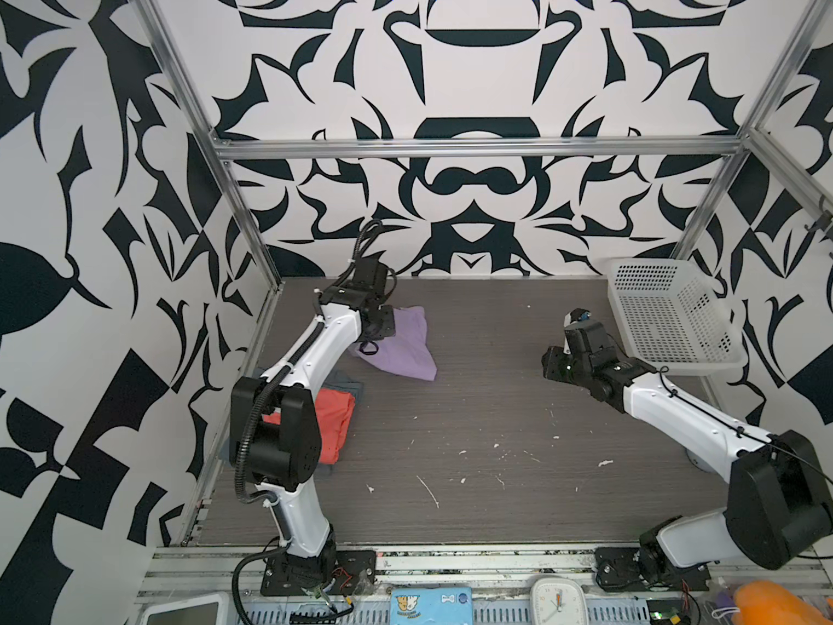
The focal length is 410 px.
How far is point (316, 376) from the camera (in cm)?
55.0
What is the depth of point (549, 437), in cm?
92.0
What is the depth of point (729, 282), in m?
1.01
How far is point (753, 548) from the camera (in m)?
0.45
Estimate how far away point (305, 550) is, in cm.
62.1
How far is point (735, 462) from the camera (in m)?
0.45
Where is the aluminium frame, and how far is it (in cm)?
(747, 145), 91.4 cm
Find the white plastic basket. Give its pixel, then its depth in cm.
(670, 319), 113.9 cm
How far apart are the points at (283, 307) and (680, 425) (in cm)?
104.6
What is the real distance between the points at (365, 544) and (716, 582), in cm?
63.6
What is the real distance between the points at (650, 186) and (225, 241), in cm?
108.1
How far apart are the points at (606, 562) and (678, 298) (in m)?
0.74
